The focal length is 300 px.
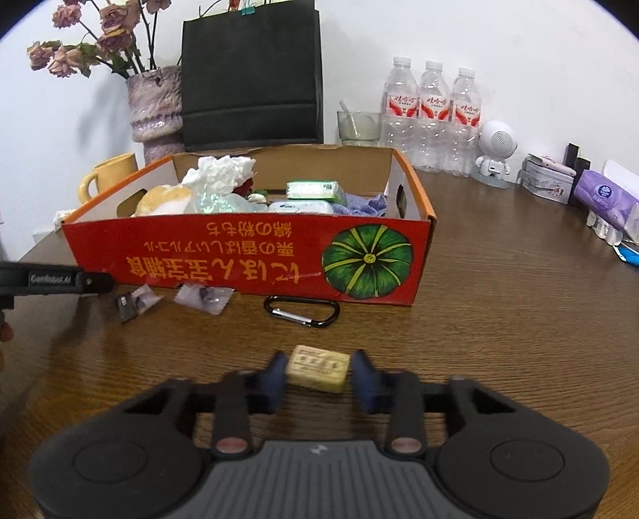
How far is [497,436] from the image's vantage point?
0.052 metres

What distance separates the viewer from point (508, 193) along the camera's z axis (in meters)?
0.465

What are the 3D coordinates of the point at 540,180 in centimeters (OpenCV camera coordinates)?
(44.4, -21.7, 45.3)

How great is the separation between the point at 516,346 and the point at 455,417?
0.151 meters

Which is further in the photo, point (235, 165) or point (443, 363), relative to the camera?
point (235, 165)

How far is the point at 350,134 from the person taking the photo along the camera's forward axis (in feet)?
1.628

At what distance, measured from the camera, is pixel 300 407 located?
0.150 meters

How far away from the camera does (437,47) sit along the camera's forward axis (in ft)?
1.320

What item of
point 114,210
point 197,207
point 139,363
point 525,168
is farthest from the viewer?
point 525,168

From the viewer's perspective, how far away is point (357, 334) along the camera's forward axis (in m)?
0.193

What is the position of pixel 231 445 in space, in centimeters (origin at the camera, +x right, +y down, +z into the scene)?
(-1.9, 3.4, 5.5)

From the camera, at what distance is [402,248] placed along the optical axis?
18.2 centimetres

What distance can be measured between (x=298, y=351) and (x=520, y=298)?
0.202m

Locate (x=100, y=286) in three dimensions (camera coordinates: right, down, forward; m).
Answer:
(-0.170, -0.001, 0.183)

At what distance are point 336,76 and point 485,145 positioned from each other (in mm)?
321

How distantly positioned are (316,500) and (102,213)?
347 mm

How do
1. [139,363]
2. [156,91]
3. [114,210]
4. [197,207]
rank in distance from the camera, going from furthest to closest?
1. [156,91]
2. [114,210]
3. [197,207]
4. [139,363]

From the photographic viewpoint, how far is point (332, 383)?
0.146 metres

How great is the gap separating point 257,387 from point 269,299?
13.4 cm

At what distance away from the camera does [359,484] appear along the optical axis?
0.147 ft

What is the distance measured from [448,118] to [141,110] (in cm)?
58.6

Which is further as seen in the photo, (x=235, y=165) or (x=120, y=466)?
(x=235, y=165)
